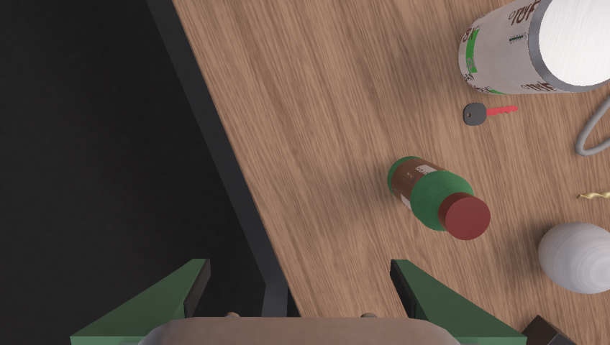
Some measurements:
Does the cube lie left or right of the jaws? right
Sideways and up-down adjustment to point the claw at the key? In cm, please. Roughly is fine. right: 17, up: 4
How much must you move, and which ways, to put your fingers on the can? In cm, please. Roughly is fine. right: 15, up: 9, forward: 11
